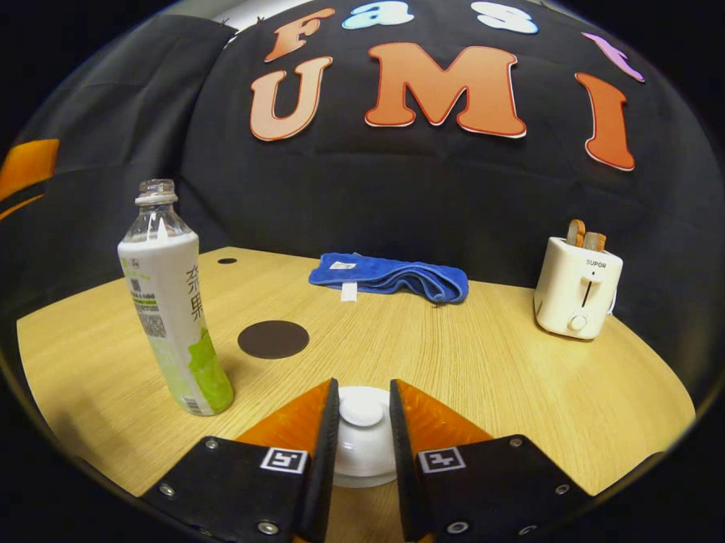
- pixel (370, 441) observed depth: 105 millimeters
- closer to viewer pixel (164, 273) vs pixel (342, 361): pixel (164, 273)
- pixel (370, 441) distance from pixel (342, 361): 177 millimeters
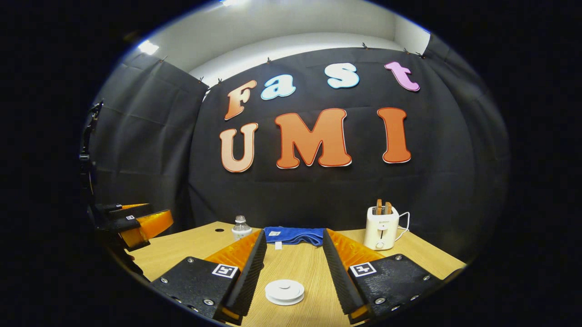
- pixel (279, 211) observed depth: 738 millimeters
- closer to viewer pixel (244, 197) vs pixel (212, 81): pixel (244, 197)
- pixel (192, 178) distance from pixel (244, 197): 561 millimeters
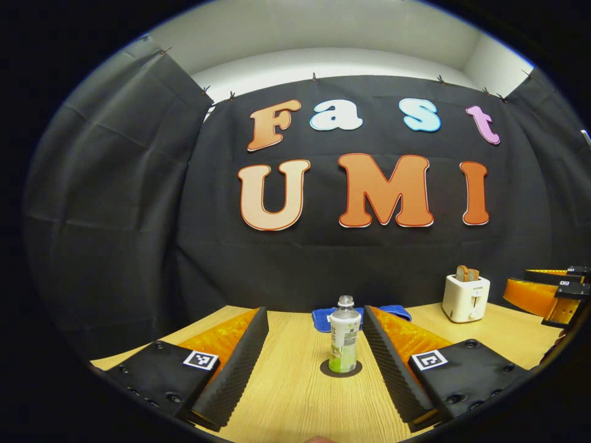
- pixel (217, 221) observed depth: 806 millimeters
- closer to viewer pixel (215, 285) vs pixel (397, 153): pixel (397, 153)
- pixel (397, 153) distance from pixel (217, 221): 809 millimeters
